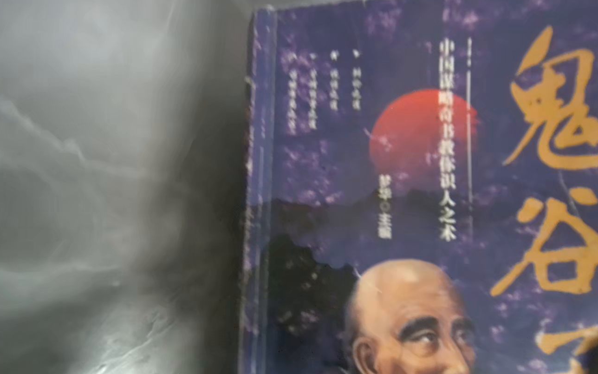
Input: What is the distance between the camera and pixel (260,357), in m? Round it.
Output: roughly 0.10 m
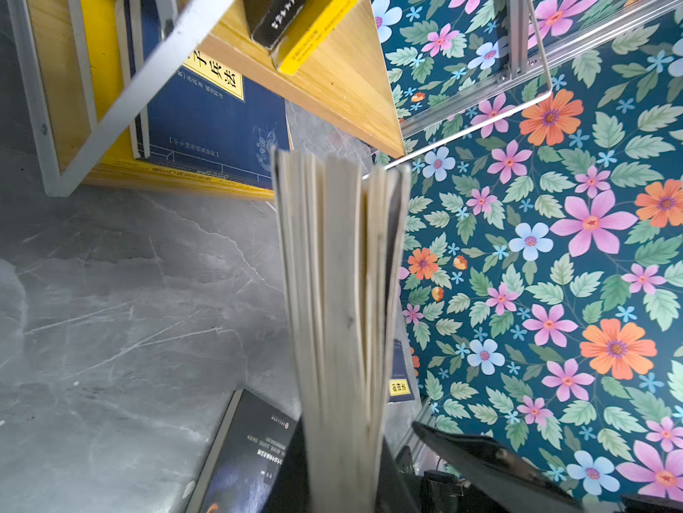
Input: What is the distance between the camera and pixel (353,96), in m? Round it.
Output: roughly 0.25 m
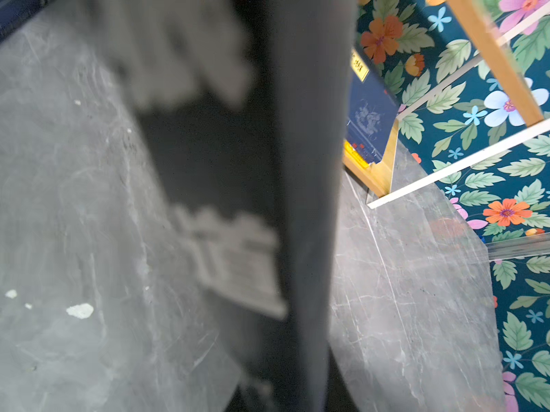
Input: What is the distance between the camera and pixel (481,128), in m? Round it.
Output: roughly 0.45 m
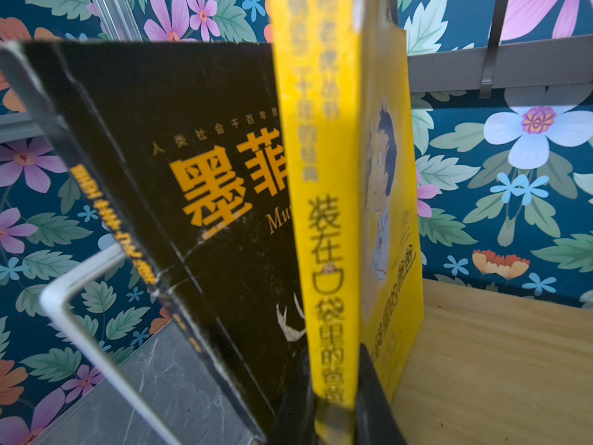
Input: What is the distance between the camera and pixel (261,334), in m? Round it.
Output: roughly 0.11 m
